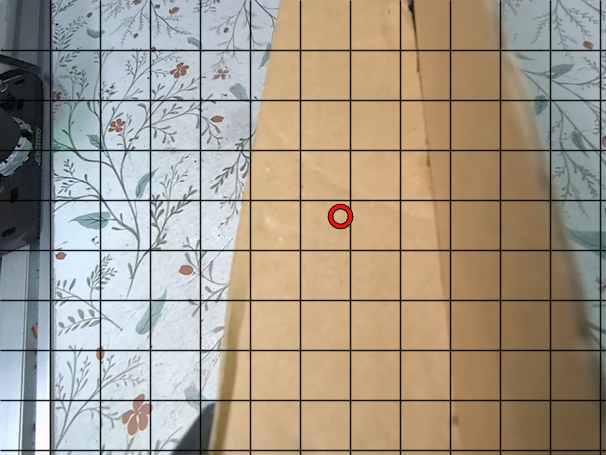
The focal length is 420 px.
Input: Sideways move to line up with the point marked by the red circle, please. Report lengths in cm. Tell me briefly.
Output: That's 0.3 cm right.
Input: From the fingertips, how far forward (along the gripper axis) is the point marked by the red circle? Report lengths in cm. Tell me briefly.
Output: Estimated 2.7 cm.
